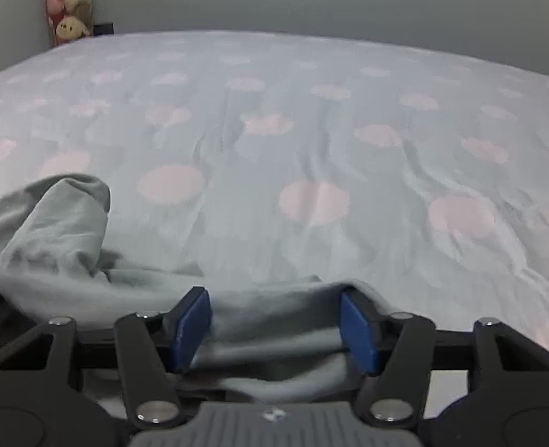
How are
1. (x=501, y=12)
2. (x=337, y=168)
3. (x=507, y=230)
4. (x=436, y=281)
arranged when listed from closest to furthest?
(x=436, y=281), (x=507, y=230), (x=337, y=168), (x=501, y=12)

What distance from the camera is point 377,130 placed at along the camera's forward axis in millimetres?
521

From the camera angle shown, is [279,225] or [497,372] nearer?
[497,372]

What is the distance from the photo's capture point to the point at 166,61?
0.816 m

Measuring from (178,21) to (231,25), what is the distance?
307 millimetres

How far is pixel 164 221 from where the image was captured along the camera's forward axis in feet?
1.147

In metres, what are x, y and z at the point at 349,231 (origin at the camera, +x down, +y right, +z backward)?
(0.007, 0.065, -0.344)

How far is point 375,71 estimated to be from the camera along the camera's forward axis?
779mm

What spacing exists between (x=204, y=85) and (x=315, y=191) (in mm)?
379

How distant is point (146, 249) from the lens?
0.319 metres

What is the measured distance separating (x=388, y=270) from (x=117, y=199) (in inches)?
10.37

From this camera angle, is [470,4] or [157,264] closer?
[157,264]

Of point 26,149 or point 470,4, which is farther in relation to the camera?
point 470,4

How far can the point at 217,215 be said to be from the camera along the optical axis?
358 mm

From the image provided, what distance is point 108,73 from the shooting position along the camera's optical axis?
74.3 centimetres

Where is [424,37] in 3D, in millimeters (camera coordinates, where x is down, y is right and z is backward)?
(-882, 720, -1661)

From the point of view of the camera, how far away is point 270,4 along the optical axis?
172.2cm

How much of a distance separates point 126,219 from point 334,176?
218 millimetres

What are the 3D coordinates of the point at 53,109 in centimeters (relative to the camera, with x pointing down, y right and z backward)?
(-18.8, -37.8, -58.5)

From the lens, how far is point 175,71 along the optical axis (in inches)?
29.10

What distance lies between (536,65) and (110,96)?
1981 millimetres

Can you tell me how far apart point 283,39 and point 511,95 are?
0.626m

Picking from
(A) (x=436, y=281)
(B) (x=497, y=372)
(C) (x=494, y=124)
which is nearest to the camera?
(B) (x=497, y=372)
